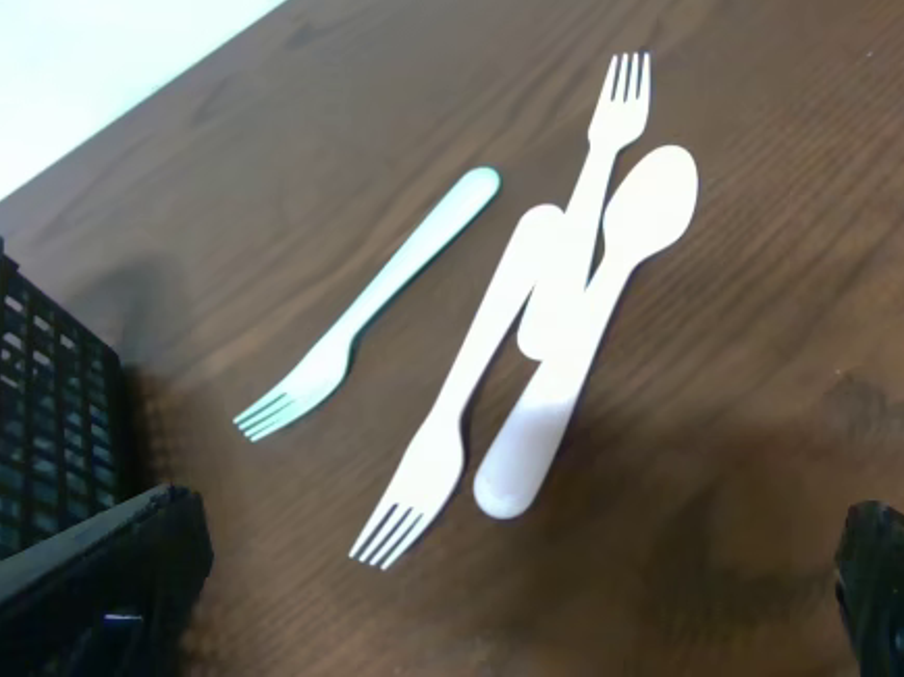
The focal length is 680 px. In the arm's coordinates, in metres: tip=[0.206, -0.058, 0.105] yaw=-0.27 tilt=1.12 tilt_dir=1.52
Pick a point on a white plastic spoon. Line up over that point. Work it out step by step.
White plastic spoon: pixel (651, 208)
Spot straight below the gripper: (691, 673)
Offset right in the image ≈ 0.008 m, ignoring height (the point only appears left of the landing spot because of the viewpoint)
Offset up in the image ≈ 0.169 m
Image right, in the arm's axes = (cos(yaw), sin(yaw)) = (cos(-0.27), sin(-0.27)) = (0.964, -0.267)
Image up, in the arm's axes = (-sin(yaw), cos(yaw)) = (0.267, 0.964)
Move = offset right * image right + offset up * image up = 0.008 * (0.964, -0.267) + 0.169 * (0.267, 0.964) = (0.053, 0.161) m
New position = tip + move = (0.206, -0.058) + (0.053, 0.161) = (0.259, 0.103) m
Distance to move = sqrt(0.053^2 + 0.161^2) = 0.169 m
Already lined up (within 0.02 m)? 0.169 >= 0.02, so no
